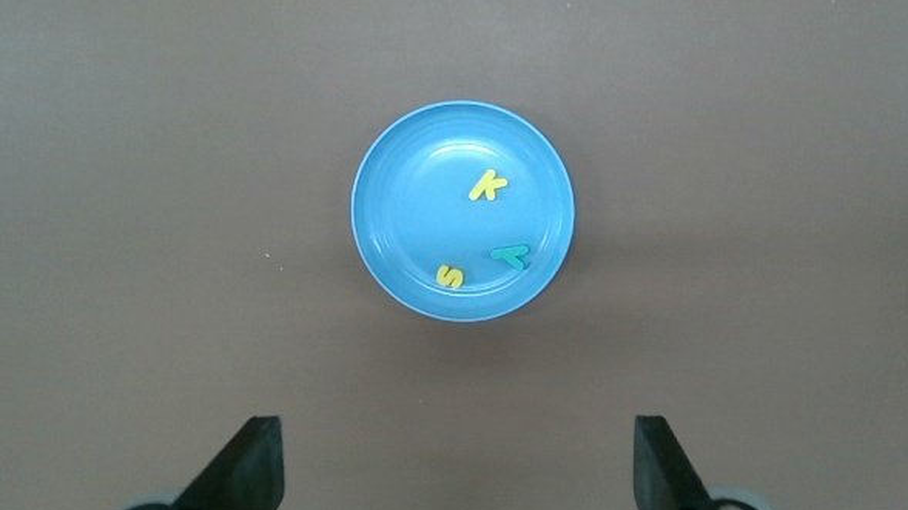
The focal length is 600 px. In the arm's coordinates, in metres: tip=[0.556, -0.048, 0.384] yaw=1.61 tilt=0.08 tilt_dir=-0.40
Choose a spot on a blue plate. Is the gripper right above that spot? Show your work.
Blue plate: pixel (464, 205)
Spot straight below the gripper: (501, 203)
Gap right in the image ≈ -0.033 m
Gap up in the image ≈ -0.001 m
Image right, in the arm's axes = (cos(yaw), sin(yaw)) = (cos(1.61), sin(1.61)) = (-0.039, 0.999)
Image up, in the arm's axes = (-sin(yaw), cos(yaw)) = (-0.999, -0.039)
Move = gap right × image right + gap up × image up = -0.033 × (-0.039, 0.999) + (-0.001) × (-0.999, -0.039) = (0.002, -0.033) m
Target = tip + move = (0.556, -0.048) + (0.002, -0.033) = (0.558, -0.081) m
Length of the move = √(0.002² + (-0.033)²) = 0.033 m
Lined up (within 0.02 m)? 0.033 ≥ 0.02, so no
